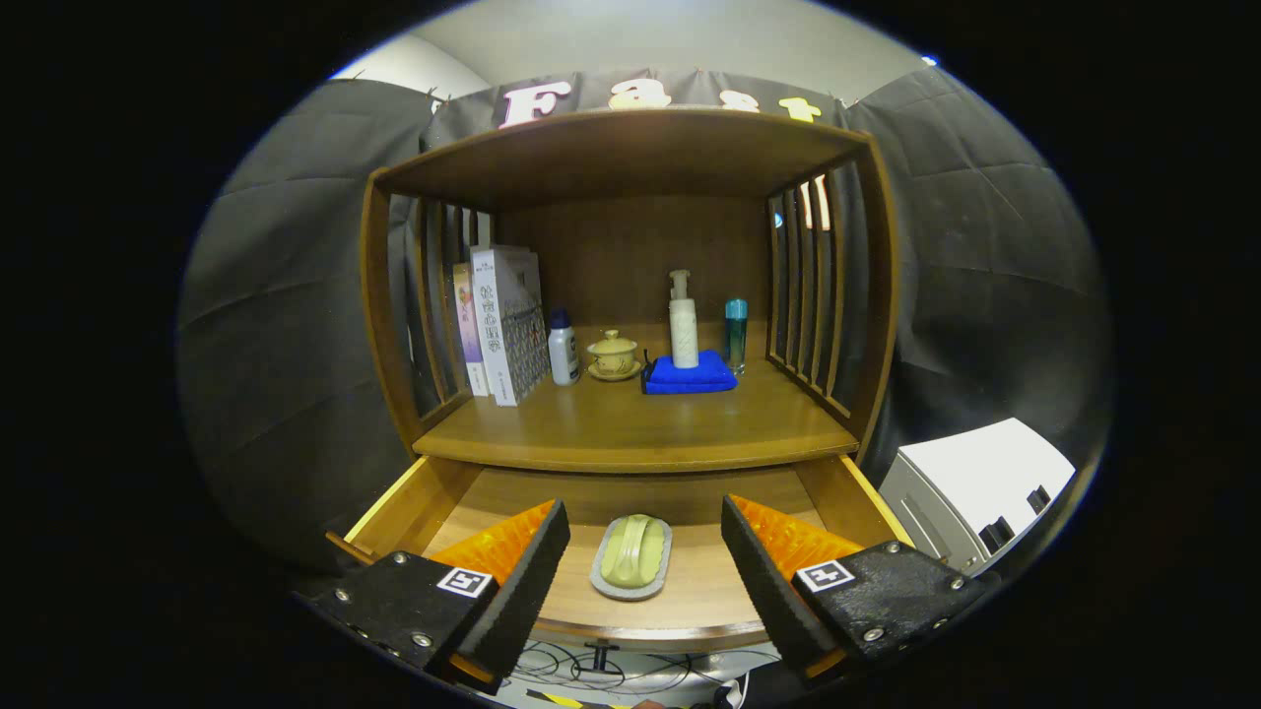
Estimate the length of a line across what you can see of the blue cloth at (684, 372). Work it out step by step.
Actual size ≈ 12.4 cm
Edge pixels: (650, 375), (728, 369)
Apparent size = √((728 - 650)² + (375 - 369)²) = 78 px
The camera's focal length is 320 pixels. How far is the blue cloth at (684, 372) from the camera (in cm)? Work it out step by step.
Distance = focal length × actual size / apparent size = 320 × 12.4 / 78 = 50.9 cm
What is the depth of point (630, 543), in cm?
26.6
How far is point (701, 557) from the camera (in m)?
0.280
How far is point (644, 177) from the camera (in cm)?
40.5
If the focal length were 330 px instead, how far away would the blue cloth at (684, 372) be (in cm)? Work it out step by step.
Distance = focal length × actual size / apparent size = 330 × 12.4 / 78 = 52.5 cm
